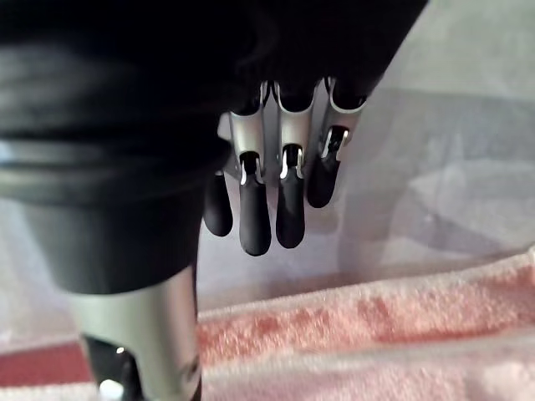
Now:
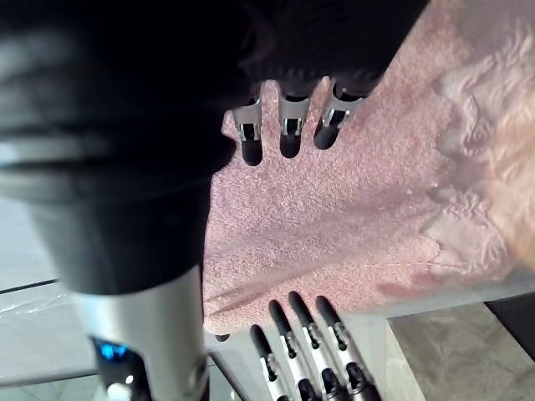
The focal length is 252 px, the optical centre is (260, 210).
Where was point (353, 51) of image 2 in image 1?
on the gripper
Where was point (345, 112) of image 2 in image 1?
on the gripper
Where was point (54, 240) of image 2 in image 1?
on the gripper
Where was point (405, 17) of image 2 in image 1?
on the gripper
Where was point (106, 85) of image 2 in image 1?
on the gripper
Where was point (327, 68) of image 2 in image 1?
on the gripper
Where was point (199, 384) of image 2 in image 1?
on the gripper
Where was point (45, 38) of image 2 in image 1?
on the gripper
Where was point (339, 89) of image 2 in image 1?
on the gripper
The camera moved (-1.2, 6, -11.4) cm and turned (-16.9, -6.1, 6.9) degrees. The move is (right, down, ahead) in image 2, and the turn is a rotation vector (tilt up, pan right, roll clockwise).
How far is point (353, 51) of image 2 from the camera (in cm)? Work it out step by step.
Match in image 1: it moves with the camera, so can't triangulate
Depth by eye ~ 6.8 cm
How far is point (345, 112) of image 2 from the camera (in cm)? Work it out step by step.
Match in image 1: it moves with the camera, so can't triangulate
Depth by eye ~ 13.3 cm
